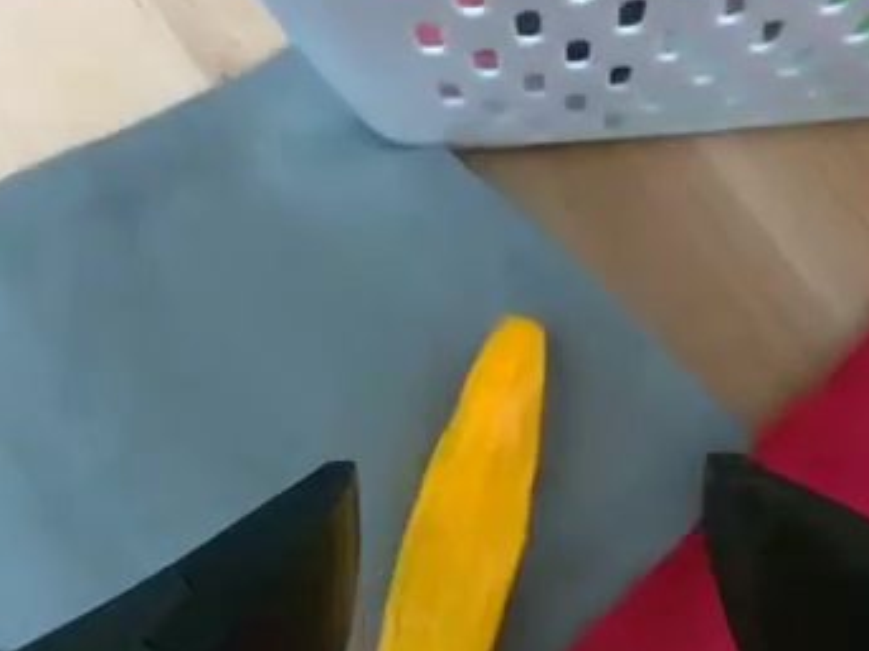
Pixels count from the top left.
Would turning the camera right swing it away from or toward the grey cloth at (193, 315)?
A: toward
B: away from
B
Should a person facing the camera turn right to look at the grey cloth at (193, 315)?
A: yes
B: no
A
